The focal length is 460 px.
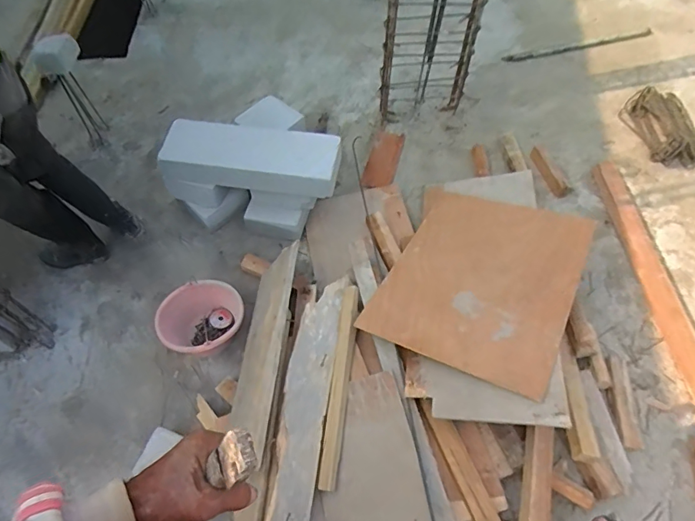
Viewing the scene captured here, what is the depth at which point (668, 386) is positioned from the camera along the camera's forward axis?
4.760 ft

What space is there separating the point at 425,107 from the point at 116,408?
174.2 centimetres

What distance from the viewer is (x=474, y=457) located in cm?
120.4

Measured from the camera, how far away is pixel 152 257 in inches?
67.34

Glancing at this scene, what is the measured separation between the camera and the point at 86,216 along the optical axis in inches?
57.98

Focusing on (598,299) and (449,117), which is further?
(449,117)

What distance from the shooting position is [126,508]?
0.395 metres

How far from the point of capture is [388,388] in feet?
4.097

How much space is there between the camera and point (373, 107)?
2.209 metres

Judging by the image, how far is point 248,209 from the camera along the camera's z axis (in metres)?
1.688

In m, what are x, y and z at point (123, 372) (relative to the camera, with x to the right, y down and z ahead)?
(-0.730, 0.364, 1.440)

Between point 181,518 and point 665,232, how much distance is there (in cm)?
197.7

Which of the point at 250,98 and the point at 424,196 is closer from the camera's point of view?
the point at 424,196

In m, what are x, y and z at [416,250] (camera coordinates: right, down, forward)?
(0.225, -0.034, 1.508)

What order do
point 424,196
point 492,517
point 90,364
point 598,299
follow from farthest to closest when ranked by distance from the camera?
1. point 424,196
2. point 598,299
3. point 90,364
4. point 492,517

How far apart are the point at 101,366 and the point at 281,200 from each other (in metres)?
0.819

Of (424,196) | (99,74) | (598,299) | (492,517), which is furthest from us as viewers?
(99,74)

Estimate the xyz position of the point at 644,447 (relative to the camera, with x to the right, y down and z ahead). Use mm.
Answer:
(819, 519, 1297)

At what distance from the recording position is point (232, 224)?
169.9 cm

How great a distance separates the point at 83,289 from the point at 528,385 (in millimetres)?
1475

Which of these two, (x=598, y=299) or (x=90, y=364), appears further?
(x=598, y=299)

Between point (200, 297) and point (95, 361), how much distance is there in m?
0.426

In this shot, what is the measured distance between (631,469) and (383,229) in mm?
1026
